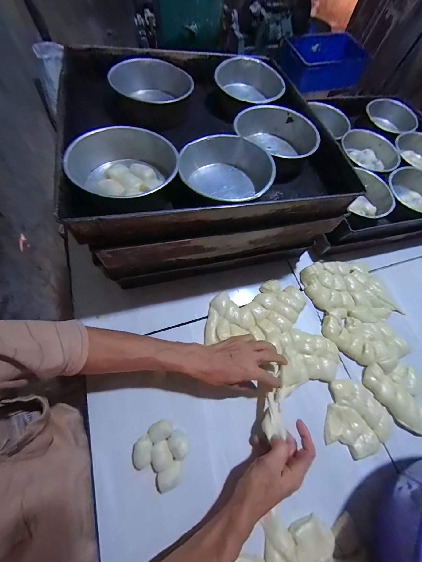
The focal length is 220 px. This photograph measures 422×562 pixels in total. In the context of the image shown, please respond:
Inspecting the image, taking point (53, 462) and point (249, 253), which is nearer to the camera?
point (53, 462)

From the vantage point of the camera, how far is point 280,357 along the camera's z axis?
38.3 centimetres

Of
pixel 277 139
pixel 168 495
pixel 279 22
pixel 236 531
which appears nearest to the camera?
pixel 236 531

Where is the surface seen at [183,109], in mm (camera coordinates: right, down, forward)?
(-62, -385, 492)

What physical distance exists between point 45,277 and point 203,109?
0.90 m

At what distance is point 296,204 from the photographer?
33.8cm

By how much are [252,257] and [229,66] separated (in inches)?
17.01

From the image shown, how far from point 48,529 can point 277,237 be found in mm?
508

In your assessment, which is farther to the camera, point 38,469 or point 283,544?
point 283,544

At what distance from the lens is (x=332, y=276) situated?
51.8 centimetres

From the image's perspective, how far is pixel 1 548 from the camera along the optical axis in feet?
0.67

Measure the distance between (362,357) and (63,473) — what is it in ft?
1.81

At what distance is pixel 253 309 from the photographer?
1.544ft

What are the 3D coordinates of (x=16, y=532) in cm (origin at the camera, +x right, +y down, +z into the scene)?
(-19.8, 25.7, 22.4)

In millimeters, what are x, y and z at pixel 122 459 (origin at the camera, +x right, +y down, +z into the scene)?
(-149, 303, 369)

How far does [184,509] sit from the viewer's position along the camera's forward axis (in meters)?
0.34

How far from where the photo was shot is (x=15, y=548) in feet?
0.71

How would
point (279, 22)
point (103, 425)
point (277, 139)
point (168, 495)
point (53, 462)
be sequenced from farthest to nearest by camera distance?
point (279, 22) → point (277, 139) → point (103, 425) → point (168, 495) → point (53, 462)

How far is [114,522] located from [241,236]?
48.3cm

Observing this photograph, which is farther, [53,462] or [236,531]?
[53,462]

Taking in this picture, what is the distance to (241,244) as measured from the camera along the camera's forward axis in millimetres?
395

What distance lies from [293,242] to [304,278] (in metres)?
0.11

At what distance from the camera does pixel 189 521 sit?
0.33 meters
